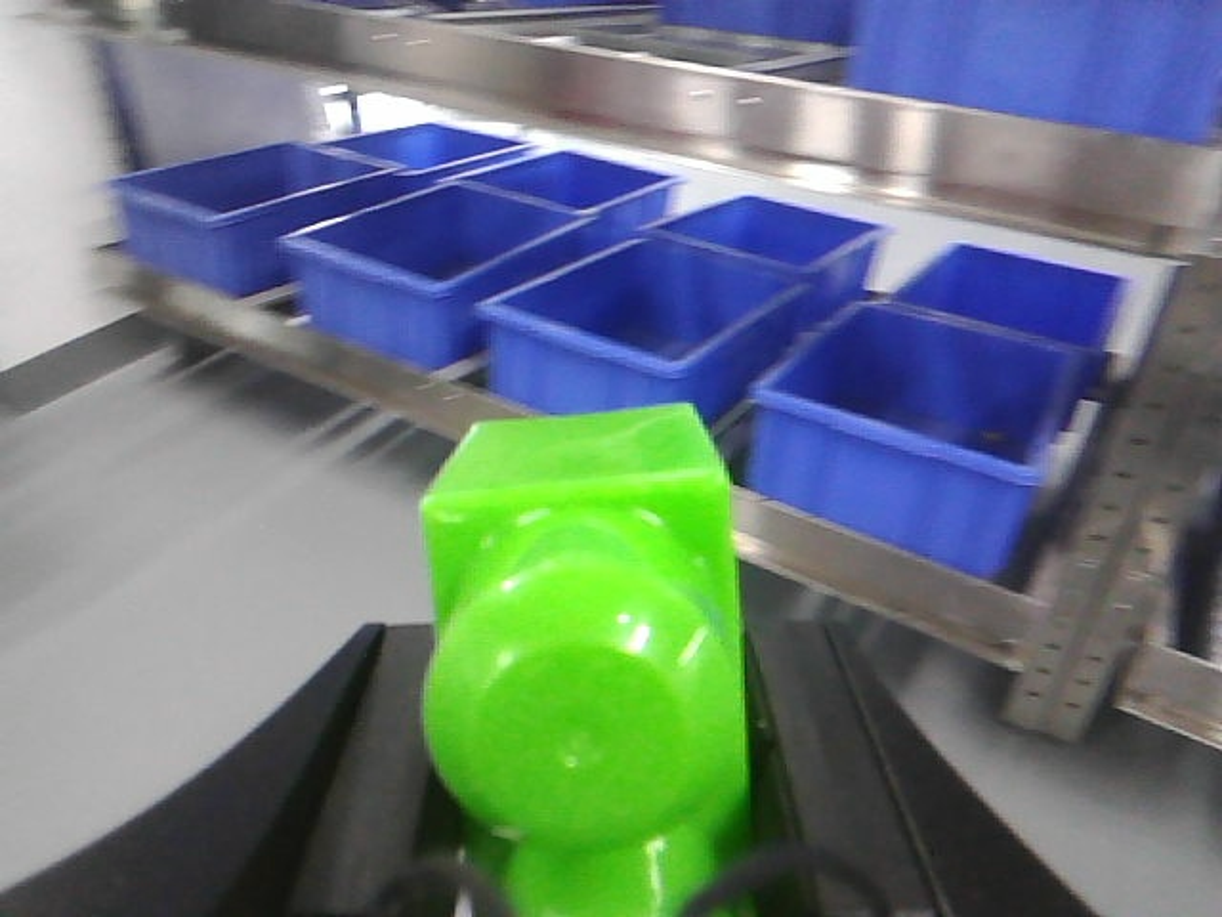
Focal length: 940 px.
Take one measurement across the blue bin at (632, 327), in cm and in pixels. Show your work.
Real size ≈ 51.3 cm
Endpoints: (487, 320), (790, 335)
Size in the image = sqrt((790 - 487)^2 + (335 - 320)^2) = 303 px
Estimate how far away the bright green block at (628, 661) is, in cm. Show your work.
Real size ≈ 3.1 cm
Endpoints: (430, 670), (741, 657)
Size in the image = sqrt((741 - 430)^2 + (670 - 657)^2) = 311 px
Depth = focal length * real size / size in the image = 940 * 3.1 / 311 = 9.4 cm
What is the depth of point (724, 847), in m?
0.098
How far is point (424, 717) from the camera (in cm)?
9.3
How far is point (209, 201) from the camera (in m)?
2.032
